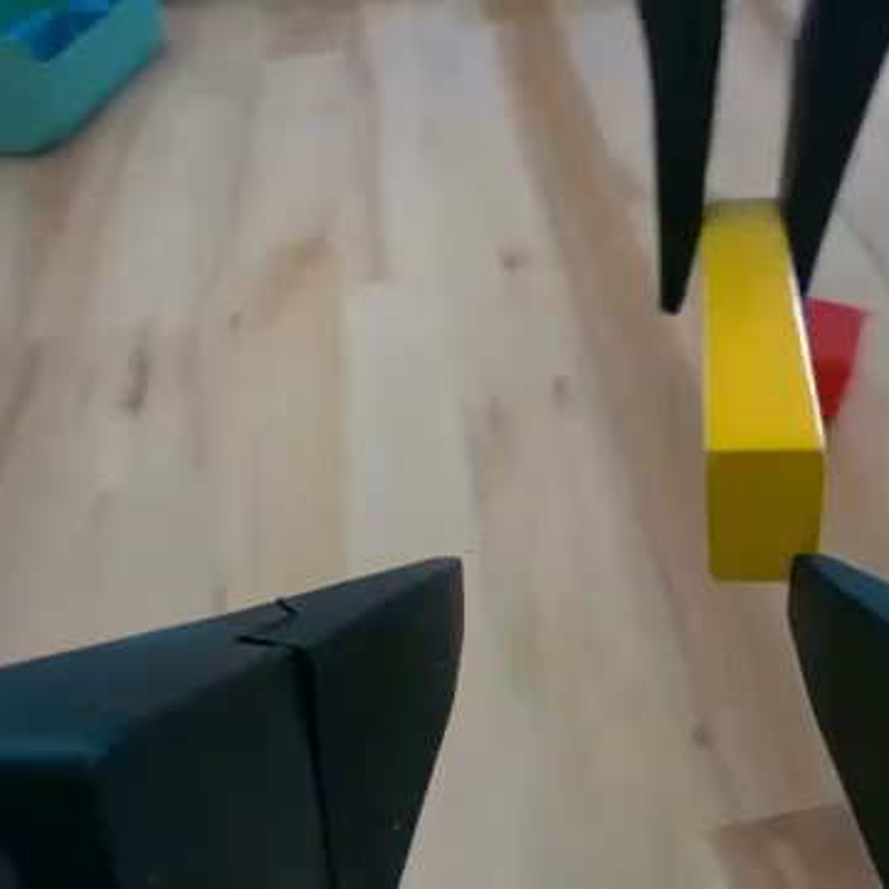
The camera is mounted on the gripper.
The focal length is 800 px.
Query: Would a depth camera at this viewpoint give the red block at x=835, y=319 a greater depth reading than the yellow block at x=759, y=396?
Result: yes
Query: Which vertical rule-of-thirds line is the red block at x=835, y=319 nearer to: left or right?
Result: right
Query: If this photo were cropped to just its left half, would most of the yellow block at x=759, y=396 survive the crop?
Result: no
